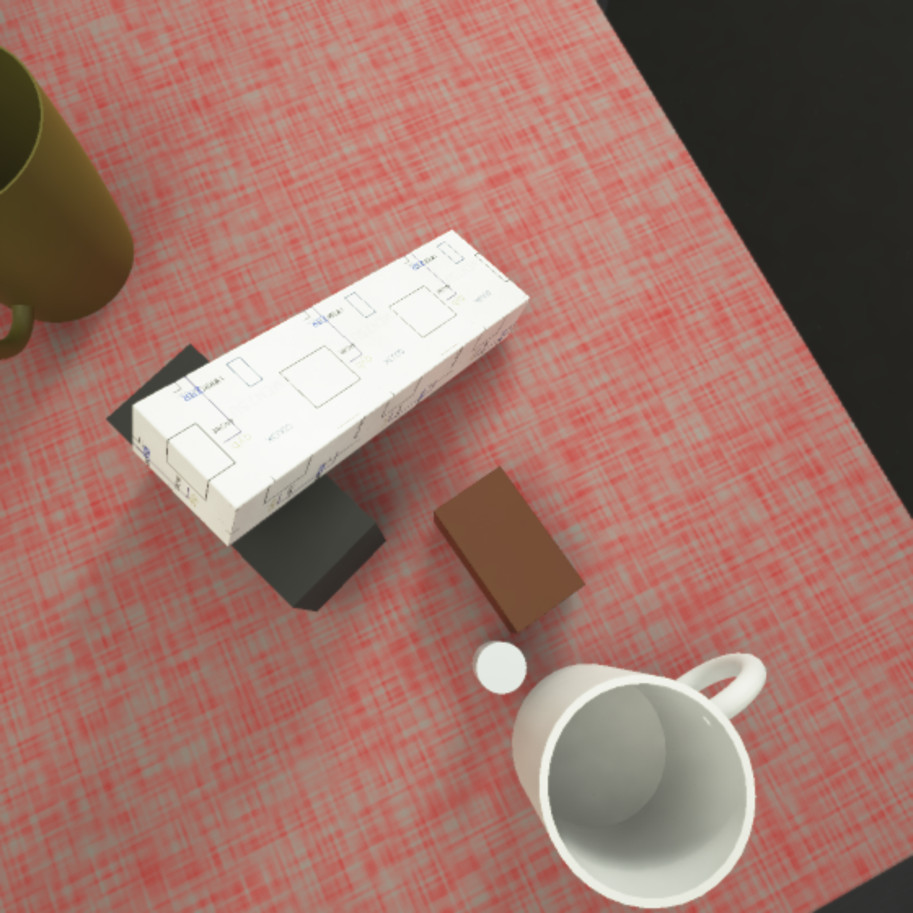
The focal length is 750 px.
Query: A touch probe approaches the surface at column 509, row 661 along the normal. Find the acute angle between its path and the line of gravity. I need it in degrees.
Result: 0
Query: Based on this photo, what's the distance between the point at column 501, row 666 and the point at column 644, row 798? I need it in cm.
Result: 10.6
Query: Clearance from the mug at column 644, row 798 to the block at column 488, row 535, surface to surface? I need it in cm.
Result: 2.8
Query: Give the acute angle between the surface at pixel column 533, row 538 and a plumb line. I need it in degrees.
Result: 90
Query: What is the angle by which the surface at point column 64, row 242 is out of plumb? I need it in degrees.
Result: 3
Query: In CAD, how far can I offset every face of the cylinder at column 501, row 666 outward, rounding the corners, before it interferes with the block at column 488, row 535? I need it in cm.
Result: 0.6
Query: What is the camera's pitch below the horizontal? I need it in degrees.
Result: 77
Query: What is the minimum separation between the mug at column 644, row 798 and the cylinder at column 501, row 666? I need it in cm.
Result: 1.2
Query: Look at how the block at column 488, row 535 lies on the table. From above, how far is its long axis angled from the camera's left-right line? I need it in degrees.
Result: 55
